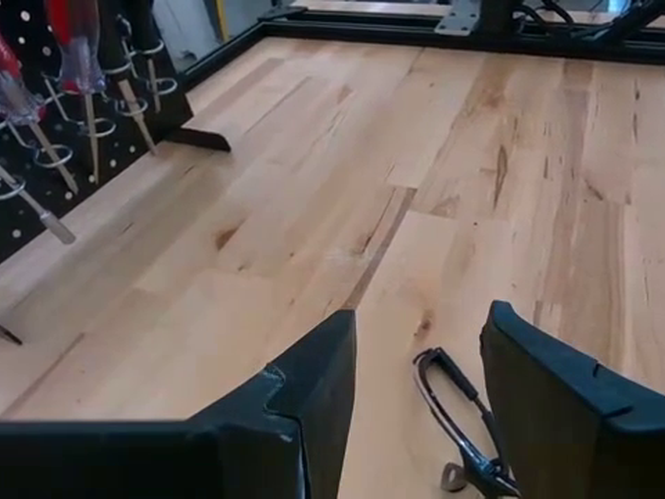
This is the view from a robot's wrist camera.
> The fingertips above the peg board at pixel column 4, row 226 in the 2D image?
No
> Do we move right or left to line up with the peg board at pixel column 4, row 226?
Left
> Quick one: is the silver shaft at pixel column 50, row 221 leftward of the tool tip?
Yes
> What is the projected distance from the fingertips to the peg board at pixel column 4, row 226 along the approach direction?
0.220 meters
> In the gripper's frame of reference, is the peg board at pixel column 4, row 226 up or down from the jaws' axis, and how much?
Down by 0.038 meters
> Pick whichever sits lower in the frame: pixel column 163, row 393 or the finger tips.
Pixel column 163, row 393
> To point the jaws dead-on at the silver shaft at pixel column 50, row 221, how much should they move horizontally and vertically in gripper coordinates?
Left by 0.269 meters, down by 0.040 meters
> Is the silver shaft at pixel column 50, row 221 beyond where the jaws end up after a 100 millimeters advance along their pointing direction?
Yes
